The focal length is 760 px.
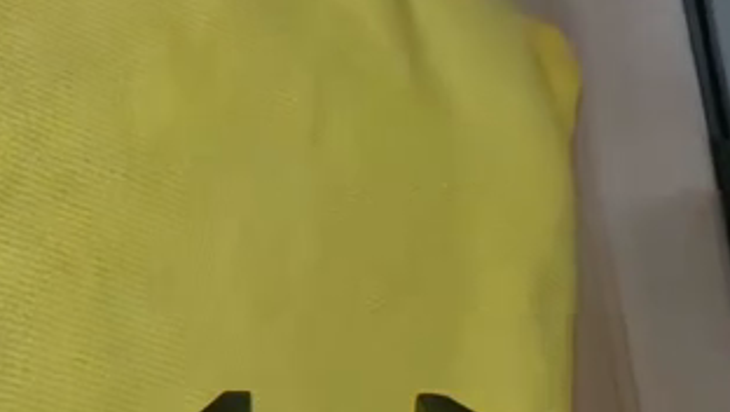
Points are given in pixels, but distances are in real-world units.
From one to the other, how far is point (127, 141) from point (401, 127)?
9.0cm

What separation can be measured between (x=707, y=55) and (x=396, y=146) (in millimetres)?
178

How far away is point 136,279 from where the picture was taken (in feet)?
0.61

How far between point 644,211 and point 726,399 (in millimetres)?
74

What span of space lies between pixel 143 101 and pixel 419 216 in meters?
0.09

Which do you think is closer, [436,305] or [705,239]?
[436,305]

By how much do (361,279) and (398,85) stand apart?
6.9 cm

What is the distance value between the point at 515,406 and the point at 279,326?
0.08 metres

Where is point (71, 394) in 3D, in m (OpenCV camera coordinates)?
(-0.069, 0.044, 0.167)

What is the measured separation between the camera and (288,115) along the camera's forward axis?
22.6 centimetres

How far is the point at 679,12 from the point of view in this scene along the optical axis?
35.2 centimetres

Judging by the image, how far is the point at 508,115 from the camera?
0.903 ft

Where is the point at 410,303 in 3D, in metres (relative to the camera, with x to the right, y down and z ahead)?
(0.013, 0.029, 0.227)

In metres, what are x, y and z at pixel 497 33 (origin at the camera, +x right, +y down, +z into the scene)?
(0.045, -0.060, 0.286)

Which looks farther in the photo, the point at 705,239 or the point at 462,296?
the point at 705,239

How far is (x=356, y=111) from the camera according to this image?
240mm

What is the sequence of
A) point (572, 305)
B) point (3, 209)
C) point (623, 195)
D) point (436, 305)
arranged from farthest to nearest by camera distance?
point (623, 195) → point (572, 305) → point (436, 305) → point (3, 209)

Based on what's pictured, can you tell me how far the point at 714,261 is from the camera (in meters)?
0.31

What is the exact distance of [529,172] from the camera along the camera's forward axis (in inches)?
10.69

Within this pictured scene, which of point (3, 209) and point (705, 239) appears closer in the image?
point (3, 209)

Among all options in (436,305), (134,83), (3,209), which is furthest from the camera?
(436,305)

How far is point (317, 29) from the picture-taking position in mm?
243

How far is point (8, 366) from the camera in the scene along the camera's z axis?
161 millimetres
